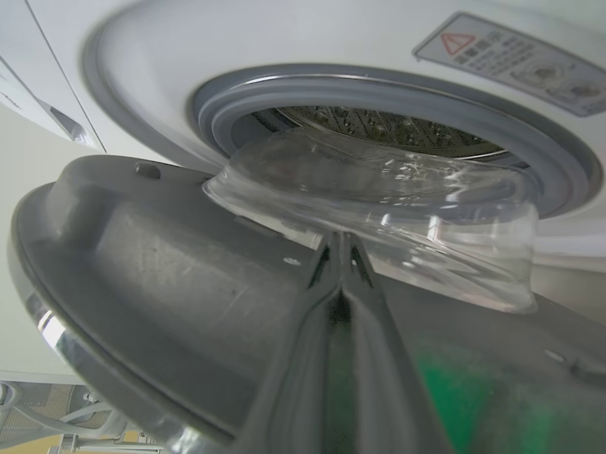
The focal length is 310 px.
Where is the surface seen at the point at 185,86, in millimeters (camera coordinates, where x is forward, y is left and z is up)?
(211, 77, 93)

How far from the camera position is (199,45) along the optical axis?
160 millimetres

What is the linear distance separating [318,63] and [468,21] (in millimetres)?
69

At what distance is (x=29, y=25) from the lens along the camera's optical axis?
0.164 meters

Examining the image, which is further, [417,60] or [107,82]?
[107,82]

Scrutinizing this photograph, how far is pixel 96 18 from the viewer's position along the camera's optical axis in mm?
147

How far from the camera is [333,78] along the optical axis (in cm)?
15.8

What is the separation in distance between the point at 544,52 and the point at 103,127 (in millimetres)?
354

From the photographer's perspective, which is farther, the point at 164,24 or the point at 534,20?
the point at 164,24

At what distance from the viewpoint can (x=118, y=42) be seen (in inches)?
6.92

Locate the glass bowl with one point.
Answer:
(388, 188)

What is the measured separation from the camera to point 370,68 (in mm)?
144

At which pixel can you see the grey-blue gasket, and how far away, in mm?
(375, 94), 160 mm

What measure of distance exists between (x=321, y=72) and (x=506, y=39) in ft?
0.273

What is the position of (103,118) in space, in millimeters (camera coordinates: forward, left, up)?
(291, 177, 97)

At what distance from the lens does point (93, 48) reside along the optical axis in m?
0.181

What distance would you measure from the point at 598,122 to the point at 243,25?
0.170m

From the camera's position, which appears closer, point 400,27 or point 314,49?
point 400,27

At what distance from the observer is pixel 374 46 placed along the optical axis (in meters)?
0.129
